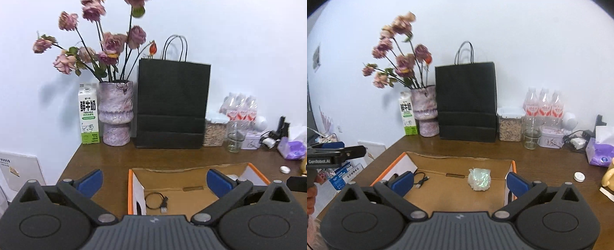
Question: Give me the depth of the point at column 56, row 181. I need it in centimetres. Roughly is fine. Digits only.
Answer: 80

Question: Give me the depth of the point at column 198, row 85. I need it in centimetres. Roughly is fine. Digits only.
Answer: 56

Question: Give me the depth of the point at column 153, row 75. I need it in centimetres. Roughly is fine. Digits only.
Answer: 55

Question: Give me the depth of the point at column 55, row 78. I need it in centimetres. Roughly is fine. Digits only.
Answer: 62

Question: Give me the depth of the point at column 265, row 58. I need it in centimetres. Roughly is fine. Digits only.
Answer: 63

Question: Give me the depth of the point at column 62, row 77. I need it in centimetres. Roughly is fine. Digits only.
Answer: 62

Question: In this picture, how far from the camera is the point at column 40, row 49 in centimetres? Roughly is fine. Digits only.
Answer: 40

